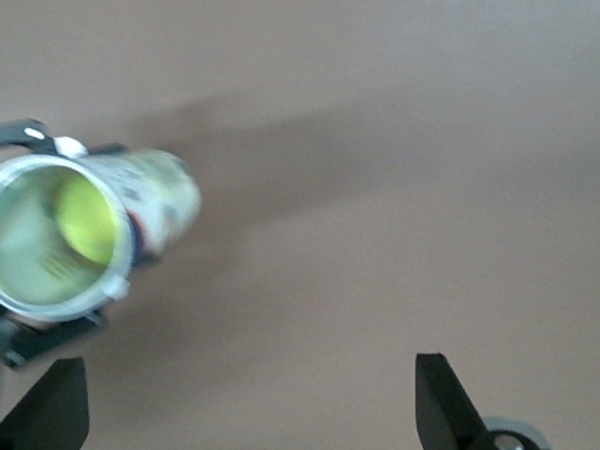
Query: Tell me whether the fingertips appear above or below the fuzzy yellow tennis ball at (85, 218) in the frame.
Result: below
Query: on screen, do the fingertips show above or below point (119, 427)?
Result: above
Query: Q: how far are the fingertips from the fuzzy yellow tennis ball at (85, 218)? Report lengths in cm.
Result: 17.7
